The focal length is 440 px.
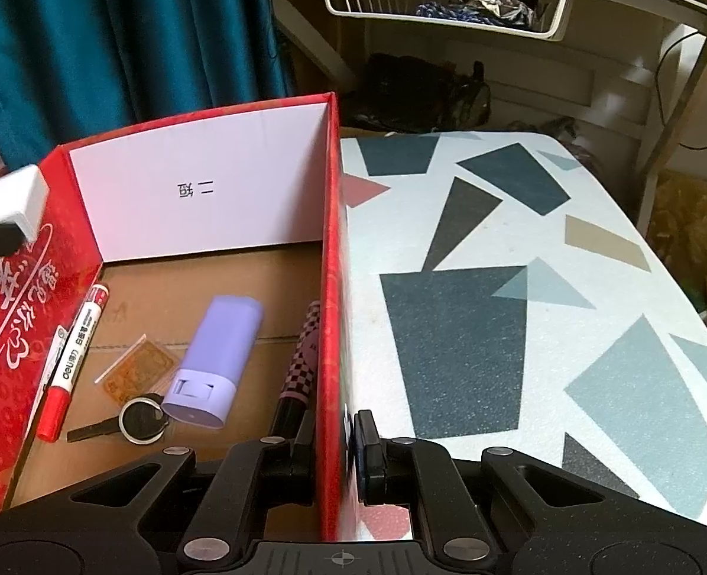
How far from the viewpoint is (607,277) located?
327mm

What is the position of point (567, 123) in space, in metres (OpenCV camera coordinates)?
(0.539, -0.422, 0.972)

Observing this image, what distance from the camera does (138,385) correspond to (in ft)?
0.87

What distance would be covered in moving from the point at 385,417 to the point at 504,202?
262 millimetres

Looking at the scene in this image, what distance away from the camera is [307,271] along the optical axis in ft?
1.09

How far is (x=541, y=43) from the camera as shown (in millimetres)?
879

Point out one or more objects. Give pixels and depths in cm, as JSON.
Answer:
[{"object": "checkered pen", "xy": [300, 364], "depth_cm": 24.7}, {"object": "purple case", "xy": [217, 361], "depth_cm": 25.1}, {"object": "small orange packet", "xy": [137, 373], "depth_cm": 27.2}, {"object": "red marker", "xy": [73, 361], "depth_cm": 26.6}, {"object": "charger", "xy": [13, 199], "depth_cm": 18.7}, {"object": "key", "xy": [134, 423], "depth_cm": 23.9}]

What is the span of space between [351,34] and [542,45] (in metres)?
0.47

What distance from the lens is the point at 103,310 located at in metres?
0.32

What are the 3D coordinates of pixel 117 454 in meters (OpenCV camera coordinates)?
(-0.143, 0.099, 0.226)

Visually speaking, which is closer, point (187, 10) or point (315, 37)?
point (187, 10)

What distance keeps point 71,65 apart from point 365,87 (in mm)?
637

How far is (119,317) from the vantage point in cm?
31.1

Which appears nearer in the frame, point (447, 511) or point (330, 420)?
point (447, 511)

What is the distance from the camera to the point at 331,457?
0.10 m

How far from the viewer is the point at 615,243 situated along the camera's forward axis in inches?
14.18

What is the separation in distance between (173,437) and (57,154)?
0.779 ft

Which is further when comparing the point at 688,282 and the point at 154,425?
the point at 688,282
